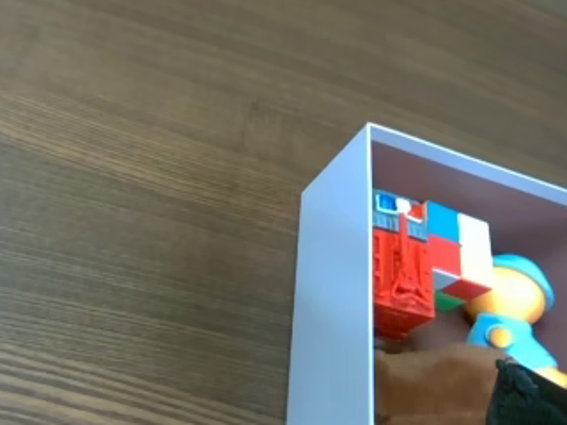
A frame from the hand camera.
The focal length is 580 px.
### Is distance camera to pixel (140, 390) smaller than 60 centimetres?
Yes

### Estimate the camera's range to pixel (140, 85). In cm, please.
Roughly 40.1 centimetres

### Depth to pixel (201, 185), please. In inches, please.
Roughly 15.2 inches

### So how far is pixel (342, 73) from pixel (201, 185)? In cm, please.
Roughly 18.1 centimetres

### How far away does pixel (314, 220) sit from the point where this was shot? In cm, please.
Roughly 37.7 centimetres

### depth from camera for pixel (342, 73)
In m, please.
Roughly 0.493 metres

